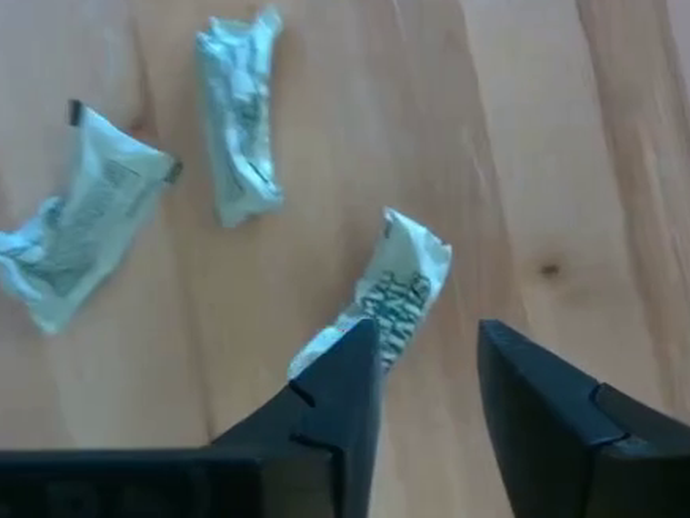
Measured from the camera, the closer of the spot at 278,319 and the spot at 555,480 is the spot at 555,480.
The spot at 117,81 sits 14.0 cm from the camera.
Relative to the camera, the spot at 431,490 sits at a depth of 13.5 cm.
